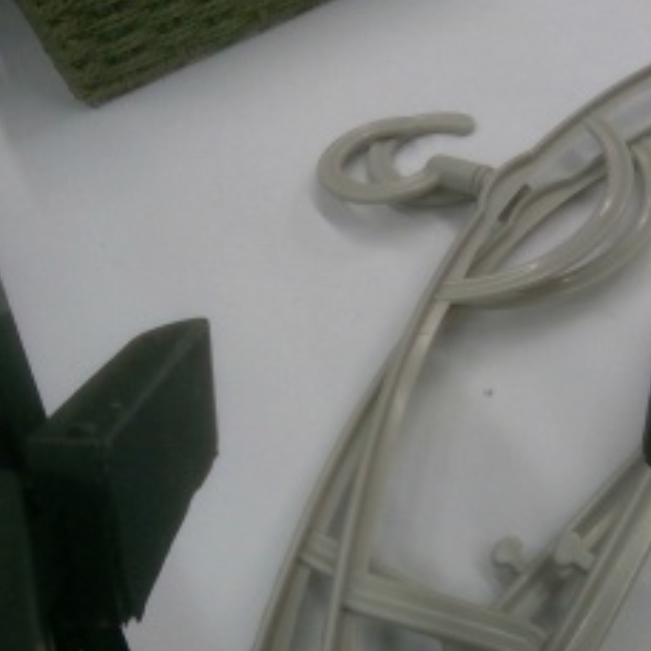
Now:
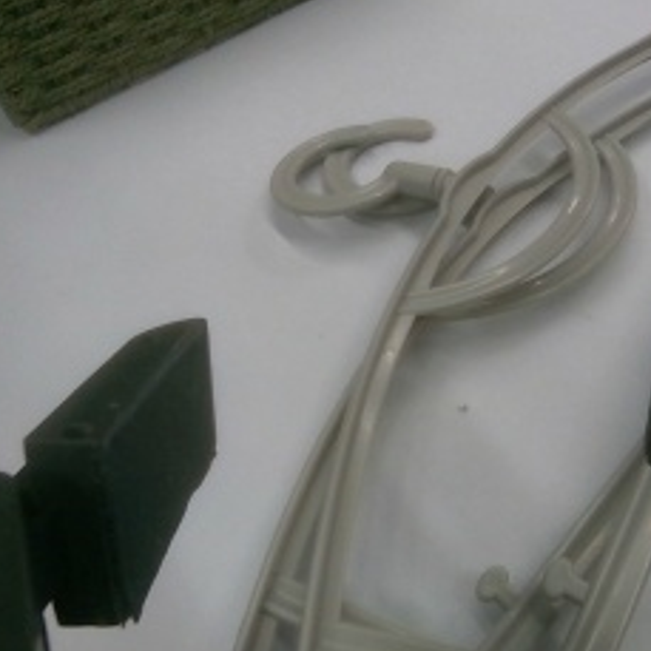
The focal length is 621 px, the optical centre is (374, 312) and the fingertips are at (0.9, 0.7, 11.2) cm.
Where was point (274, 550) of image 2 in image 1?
[310, 508]
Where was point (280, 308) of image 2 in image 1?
[321, 288]
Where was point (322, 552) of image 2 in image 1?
[354, 514]
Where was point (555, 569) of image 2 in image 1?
[565, 542]
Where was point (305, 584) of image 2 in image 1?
[338, 541]
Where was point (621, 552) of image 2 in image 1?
[625, 532]
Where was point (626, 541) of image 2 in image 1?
[631, 522]
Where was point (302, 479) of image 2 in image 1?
[338, 447]
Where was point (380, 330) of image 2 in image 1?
[416, 315]
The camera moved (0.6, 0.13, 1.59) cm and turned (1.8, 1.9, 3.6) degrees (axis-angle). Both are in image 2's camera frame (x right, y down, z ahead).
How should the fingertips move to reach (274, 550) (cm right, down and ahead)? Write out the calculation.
Match in image 1: (310, 508)
Lens distortion: small
Without the rotation = (310, 508) rotated by (-1.8, -1.9, -3.6) degrees = (302, 535)
Parallax in x = 302 - 274 = 28 px
Pixels from centre = 302 - 374 = -72 px
Depth = (focal length * move right - pixels from centre * move ahead) / parallax = (621 * 0.6 - (-72) * 1.59) / 28 = (372.6 - (-114.48)) / 28 = 487.08 / 28 = 17.4 cm
Right of the camera = (x - centre x) * depth / focal length = (274 - 374) * 17.4 / 621 = -2.8 cm
Down from the camera = (y - centre y) * depth / focal length = (550 - 312) * 17.4 / 621 = 6.7 cm
From the fingertips = (right, down, depth) - fingertips = (-2.8, 6.7, 17.4) - (0.9, 0.7, 11.2) = (-3.7, 6.0, 6.2) cm
Would the fingertips close on that exact spot? no
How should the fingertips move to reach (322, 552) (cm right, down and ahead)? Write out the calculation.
Match in image 1: (354, 514)
Lens distortion: small
Without the rotation = (354, 514) rotated by (-1.8, -1.9, -3.6) degrees = (347, 538)
Parallax in x = 347 - 322 = 25 px
Pixels from centre = 347 - 374 = -27 px
Depth = (focal length * move right - pixels from centre * move ahead) / parallax = (621 * 0.6 - (-27) * 1.59) / 25 = (372.6 - (-42.93)) / 25 = 415.53 / 25 = 16.6 cm
Right of the camera = (x - centre x) * depth / focal length = (322 - 374) * 16.6 / 621 = -1.4 cm
Down from the camera = (y - centre y) * depth / focal length = (552 - 312) * 16.6 / 621 = 6.4 cm
From the fingertips = (right, down, depth) - fingertips = (-1.4, 6.4, 16.6) - (0.9, 0.7, 11.2) = (-2.3, 5.7, 5.4) cm
Would the fingertips close on that exact spot? no
